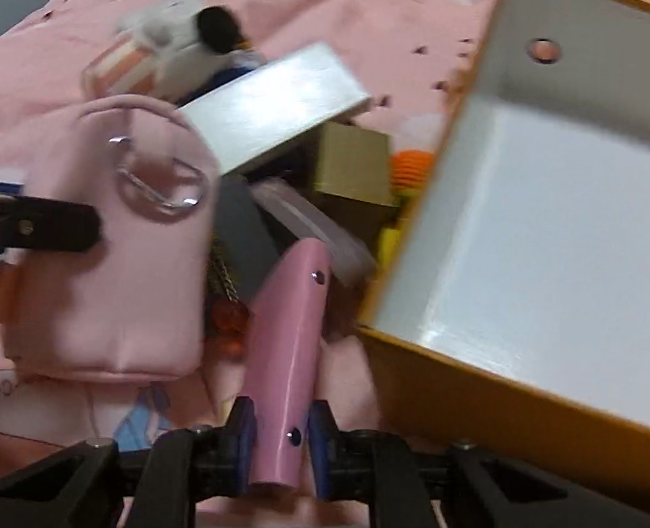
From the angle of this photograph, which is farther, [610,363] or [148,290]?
[610,363]

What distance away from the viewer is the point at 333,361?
24.5 centimetres

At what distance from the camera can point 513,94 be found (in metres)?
0.347

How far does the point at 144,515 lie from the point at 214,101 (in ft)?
0.868

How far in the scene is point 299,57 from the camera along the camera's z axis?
0.291 metres

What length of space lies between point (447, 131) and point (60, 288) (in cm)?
17.5

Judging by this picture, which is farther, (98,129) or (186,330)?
(186,330)

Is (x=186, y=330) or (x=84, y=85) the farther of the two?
(x=84, y=85)

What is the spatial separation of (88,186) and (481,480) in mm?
168

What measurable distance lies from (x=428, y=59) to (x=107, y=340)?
32.5 centimetres

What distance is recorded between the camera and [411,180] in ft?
0.895

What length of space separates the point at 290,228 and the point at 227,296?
0.166 feet

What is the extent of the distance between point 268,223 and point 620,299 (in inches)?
8.66

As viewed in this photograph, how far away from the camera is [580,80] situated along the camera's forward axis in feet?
1.009

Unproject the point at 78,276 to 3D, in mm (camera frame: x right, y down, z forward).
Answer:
(-98, 4, 167)

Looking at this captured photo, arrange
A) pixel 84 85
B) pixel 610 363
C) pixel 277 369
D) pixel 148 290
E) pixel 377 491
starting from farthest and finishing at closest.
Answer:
pixel 84 85
pixel 610 363
pixel 148 290
pixel 277 369
pixel 377 491

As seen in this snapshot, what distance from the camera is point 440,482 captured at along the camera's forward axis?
8.7 cm

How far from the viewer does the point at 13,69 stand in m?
0.277

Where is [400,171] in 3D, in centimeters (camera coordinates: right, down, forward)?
(4.6, -5.6, 27.4)

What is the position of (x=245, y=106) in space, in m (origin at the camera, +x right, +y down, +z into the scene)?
(-0.048, -0.099, 0.277)

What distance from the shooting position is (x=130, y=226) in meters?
0.180

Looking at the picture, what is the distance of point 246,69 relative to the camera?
0.324 m

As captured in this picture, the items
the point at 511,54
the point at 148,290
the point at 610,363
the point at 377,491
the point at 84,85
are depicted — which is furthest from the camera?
the point at 511,54
